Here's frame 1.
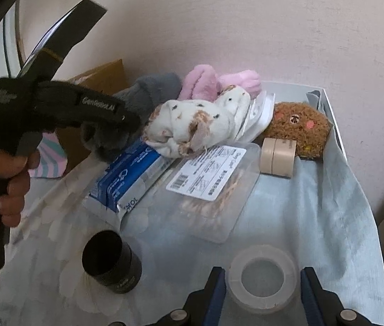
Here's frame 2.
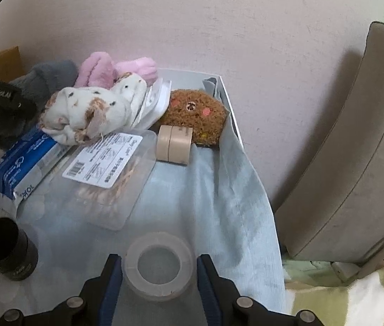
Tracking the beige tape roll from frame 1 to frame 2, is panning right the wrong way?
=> yes
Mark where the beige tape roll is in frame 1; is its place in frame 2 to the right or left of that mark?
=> left
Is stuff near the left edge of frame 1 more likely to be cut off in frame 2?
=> yes
